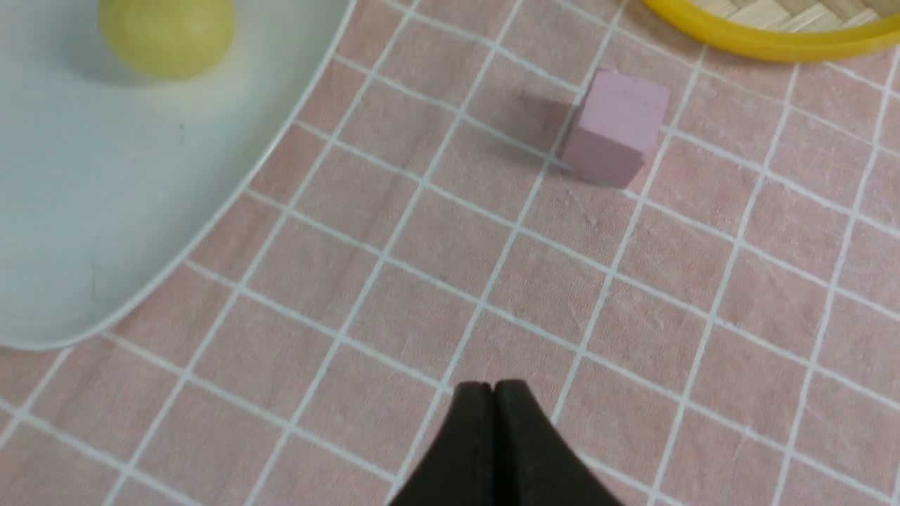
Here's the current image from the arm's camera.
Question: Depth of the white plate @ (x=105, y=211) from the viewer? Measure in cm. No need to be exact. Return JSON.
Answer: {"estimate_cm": 28}

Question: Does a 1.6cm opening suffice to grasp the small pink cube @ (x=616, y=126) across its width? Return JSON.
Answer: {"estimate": false}

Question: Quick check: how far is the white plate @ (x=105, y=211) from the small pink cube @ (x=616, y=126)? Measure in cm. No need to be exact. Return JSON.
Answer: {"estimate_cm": 22}

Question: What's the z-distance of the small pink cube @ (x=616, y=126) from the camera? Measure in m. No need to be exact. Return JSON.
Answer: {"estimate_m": 0.28}

